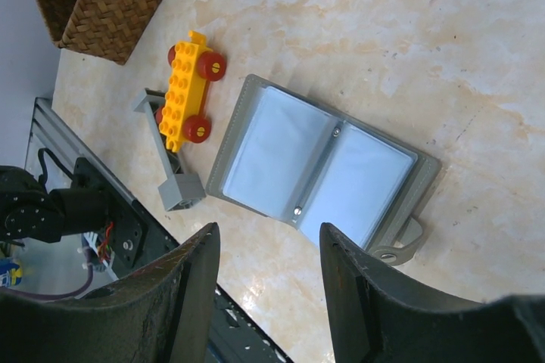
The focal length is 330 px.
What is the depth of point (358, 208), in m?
0.24
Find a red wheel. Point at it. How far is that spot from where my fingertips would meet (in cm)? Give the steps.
Where the fingertips would meet: pixel (269, 229), depth: about 14.9 cm
Red wheel: pixel (210, 64), depth: about 31.2 cm
Ahead = object depth - fingertip depth = 31.2 - 14.9 = 16.3 cm
Right of the fingertips: about -6.1 cm
Down from the fingertips: about -13.4 cm
Total distance = sqrt(ahead^2 + right^2 + down^2) = sqrt(16.3^2 + (-6.1)^2 + (-13.4)^2) = 22.0 cm
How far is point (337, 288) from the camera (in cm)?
10.7
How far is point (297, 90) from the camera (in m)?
0.28
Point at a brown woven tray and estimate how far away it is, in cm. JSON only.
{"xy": [97, 26], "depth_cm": 36.1}
